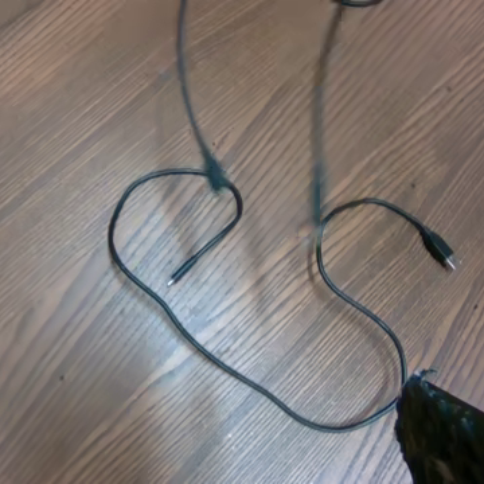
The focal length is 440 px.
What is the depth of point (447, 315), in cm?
42.5
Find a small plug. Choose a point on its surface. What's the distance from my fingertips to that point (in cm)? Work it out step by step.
Where the fingertips would meet: pixel (188, 397), depth ≈ 9.5 cm
Small plug: pixel (437, 246), depth ≈ 44.2 cm
Forward = object depth - fingertip depth = 44.2 - 9.5 = 34.7 cm
Right of the fingertips ≈ 25.0 cm
Down from the fingertips ≈ -2.9 cm
Total distance = sqrt(forward^2 + right^2 + down^2) = sqrt(34.7^2 + 25.0^2 + (-2.9)^2) = 42.9 cm
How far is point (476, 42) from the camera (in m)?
0.518
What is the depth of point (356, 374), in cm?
40.2
